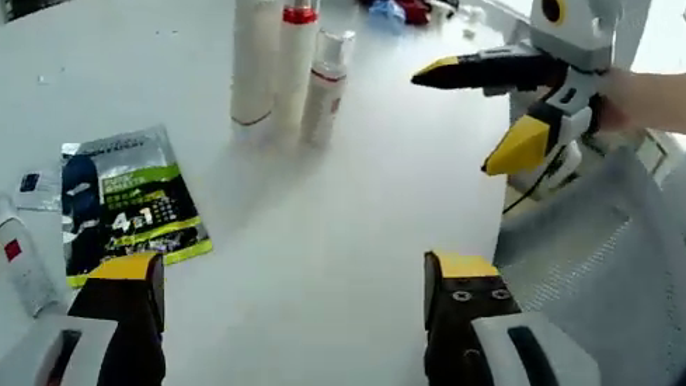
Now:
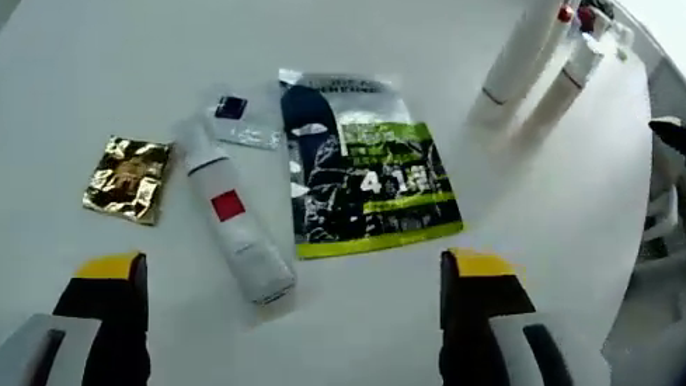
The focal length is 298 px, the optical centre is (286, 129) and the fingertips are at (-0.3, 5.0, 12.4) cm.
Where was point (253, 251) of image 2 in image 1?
[25, 280]
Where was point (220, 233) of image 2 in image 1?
[10, 271]
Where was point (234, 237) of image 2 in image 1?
[16, 272]
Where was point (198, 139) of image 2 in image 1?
[2, 209]
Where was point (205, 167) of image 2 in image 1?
[0, 227]
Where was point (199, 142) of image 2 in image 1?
[3, 211]
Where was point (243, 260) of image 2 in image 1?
[20, 287]
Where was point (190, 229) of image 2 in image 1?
[5, 275]
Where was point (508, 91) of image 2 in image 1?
[252, 111]
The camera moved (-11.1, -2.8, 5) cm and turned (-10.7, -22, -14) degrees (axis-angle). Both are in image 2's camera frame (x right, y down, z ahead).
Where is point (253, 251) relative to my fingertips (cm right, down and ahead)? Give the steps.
Match in image 1: (25, 280)
Lens distortion: too large to triangulate
Depth: about 13.8 cm
Right of the camera: about -1.7 cm
Down from the camera: about 6.1 cm
From the fingertips = (right, down, depth) - fingertips = (-1.7, 6.1, 13.8) - (-0.3, 5.0, 12.4) = (-1.4, 1.1, 1.4) cm
If I closed now, would that point be between the fingertips? maybe
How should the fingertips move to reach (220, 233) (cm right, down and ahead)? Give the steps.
Match in image 1: (10, 271)
Lens distortion: too large to triangulate
Depth: about 14.4 cm
Right of the camera: about -3.4 cm
Down from the camera: about 5.4 cm
From the fingertips = (right, down, depth) - fingertips = (-3.4, 5.4, 14.4) - (-0.3, 5.0, 12.4) = (-3.1, 0.4, 2.0) cm
If I closed now, would that point be between the fingertips? no
